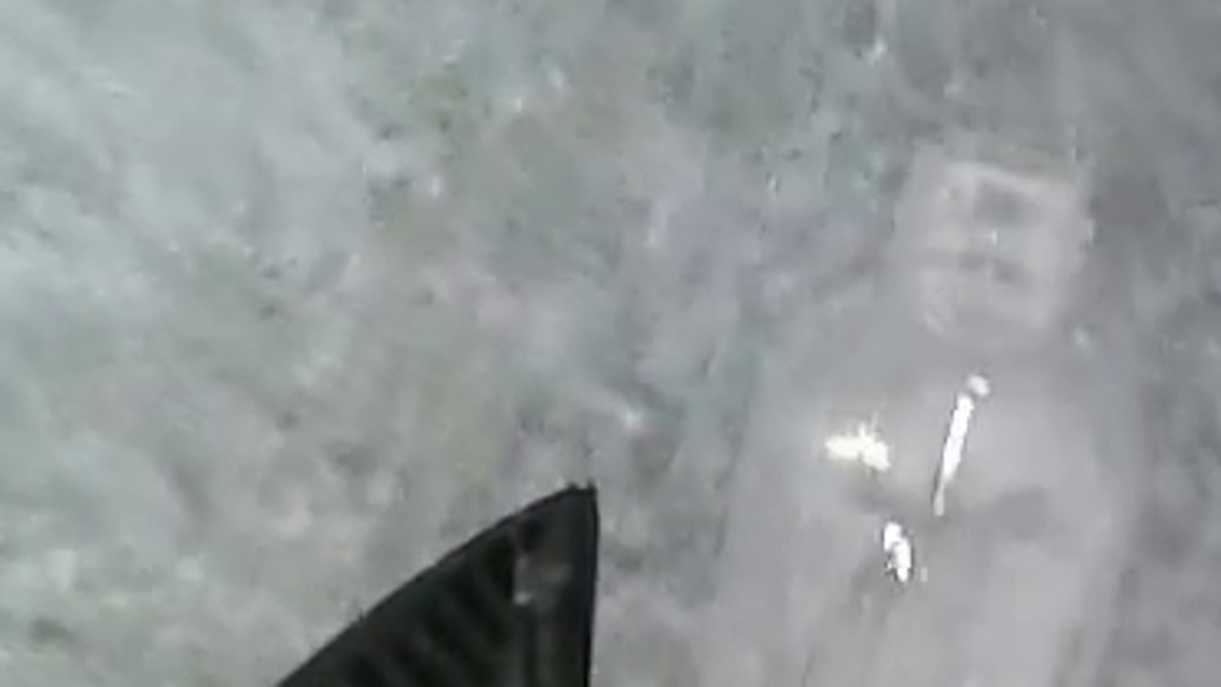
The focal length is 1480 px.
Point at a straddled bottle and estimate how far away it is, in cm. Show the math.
Location: (919, 602)
Endpoints: (718, 602), (1091, 667)
Size in the image = sqrt((1091 - 718)^2 + (667 - 602)^2) = 379 px
True size: about 5.0 cm
Depth = focal length * true size / size in the image = 1480 * 5.0 / 379 = 19.5 cm
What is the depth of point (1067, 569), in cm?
19.0
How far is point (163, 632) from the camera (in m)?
0.186
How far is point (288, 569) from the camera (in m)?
0.185
